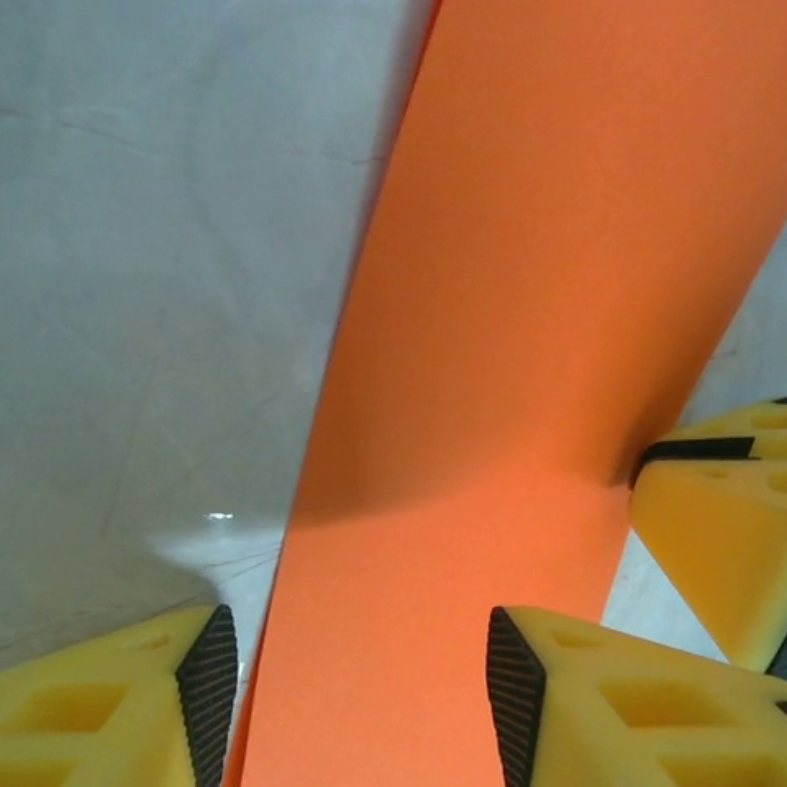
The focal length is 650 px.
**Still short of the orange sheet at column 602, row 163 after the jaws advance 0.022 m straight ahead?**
Yep.

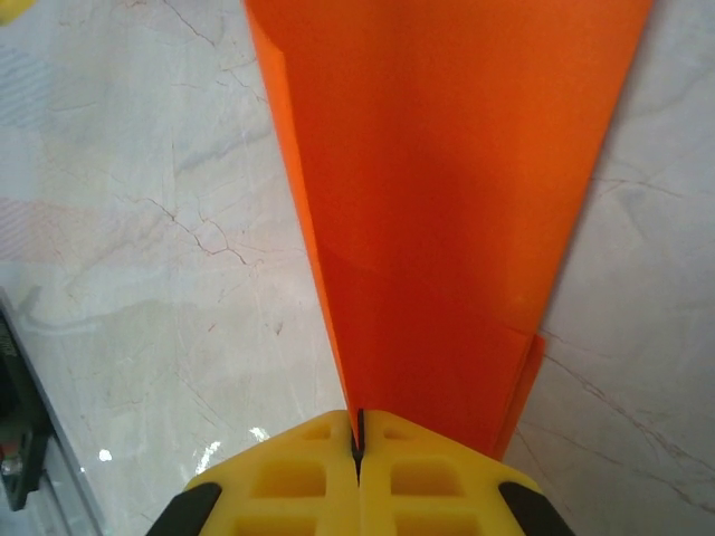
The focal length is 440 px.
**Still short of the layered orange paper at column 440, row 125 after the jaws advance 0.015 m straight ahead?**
Yep.

